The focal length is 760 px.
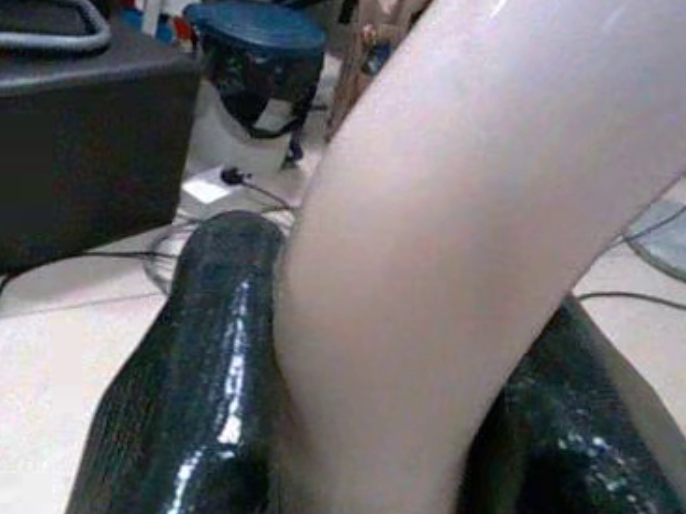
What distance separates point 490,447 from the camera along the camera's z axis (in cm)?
6.8

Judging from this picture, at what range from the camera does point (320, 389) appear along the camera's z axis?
0.213 ft

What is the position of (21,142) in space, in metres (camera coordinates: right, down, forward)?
(-0.391, -0.138, 0.881)

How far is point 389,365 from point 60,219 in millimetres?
1009

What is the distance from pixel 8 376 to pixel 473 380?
2.958ft

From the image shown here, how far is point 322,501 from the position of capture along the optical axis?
0.233 ft

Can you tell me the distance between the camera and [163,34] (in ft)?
4.370

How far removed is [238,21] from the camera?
1.191 meters

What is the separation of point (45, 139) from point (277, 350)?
0.925 m

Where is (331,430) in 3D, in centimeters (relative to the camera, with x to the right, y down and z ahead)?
(-0.1, 1.5, 6.6)

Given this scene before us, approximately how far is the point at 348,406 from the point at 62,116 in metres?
0.929

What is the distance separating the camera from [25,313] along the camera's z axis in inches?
36.84

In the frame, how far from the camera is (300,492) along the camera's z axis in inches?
2.83

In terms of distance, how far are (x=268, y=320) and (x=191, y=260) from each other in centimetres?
1.2

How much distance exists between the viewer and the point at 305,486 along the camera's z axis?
0.233 feet

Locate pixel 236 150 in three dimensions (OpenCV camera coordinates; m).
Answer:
(-0.182, -0.181, 1.256)

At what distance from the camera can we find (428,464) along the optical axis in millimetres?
68
